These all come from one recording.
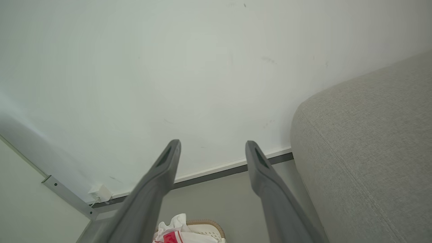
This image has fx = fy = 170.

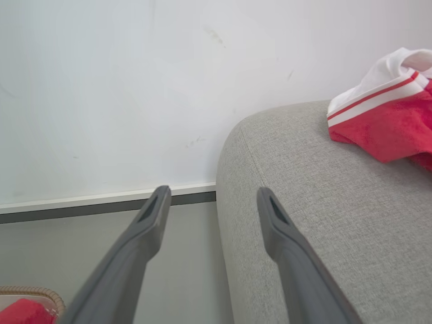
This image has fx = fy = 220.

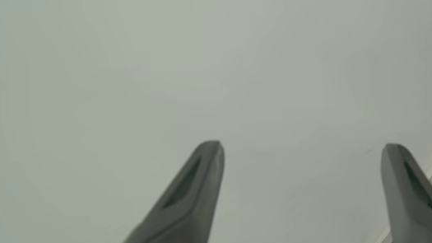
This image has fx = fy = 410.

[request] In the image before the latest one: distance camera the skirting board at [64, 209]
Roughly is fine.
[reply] 614 mm
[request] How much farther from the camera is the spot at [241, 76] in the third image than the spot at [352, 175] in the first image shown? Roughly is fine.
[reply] 383 mm
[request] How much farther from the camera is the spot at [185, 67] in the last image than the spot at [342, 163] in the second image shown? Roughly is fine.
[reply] 409 mm
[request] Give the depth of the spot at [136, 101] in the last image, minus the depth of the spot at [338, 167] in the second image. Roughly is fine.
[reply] 452 mm
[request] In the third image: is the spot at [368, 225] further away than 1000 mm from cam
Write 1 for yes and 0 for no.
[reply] 0
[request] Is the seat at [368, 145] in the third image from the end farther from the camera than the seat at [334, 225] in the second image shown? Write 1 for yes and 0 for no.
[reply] 1
